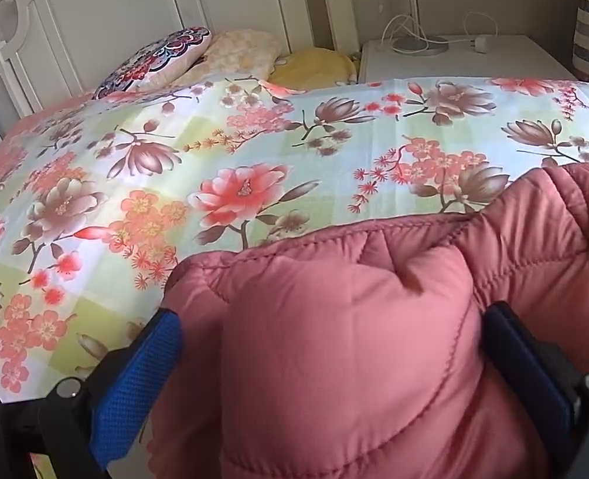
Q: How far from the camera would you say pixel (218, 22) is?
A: 92.2 centimetres
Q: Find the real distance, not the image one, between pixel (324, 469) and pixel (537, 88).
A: 41.5 centimetres
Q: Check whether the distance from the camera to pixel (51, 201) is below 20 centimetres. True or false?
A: False
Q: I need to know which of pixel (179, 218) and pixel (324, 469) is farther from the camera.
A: Pixel (179, 218)
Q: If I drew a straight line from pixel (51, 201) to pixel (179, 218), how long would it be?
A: 12.9 centimetres
